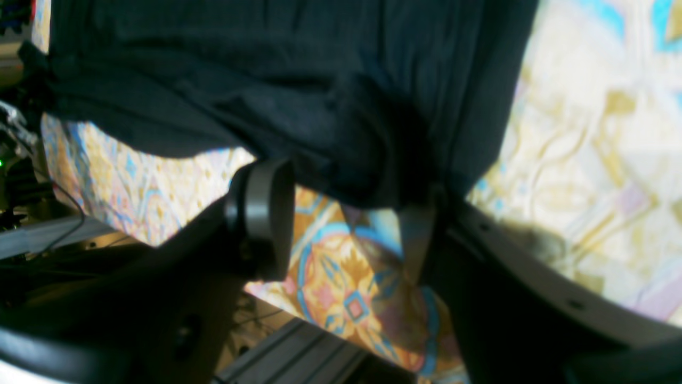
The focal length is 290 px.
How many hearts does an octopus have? An octopus has three hearts.
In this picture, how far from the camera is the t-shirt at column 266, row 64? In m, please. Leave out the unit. 0.145
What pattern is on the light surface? It has a colorful floral, tile-like pattern in blue, yellow and orange.
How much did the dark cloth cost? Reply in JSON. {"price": null, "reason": "can't tell from the photo"}
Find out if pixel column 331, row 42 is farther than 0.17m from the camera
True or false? false
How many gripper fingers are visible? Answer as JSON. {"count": 2}
